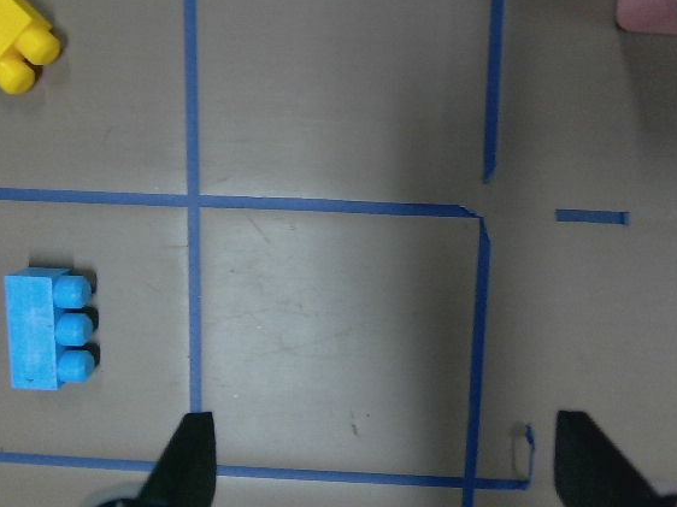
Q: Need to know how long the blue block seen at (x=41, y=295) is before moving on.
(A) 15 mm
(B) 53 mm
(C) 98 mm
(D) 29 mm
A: (C) 98 mm
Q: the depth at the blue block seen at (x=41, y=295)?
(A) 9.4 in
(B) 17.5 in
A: (B) 17.5 in
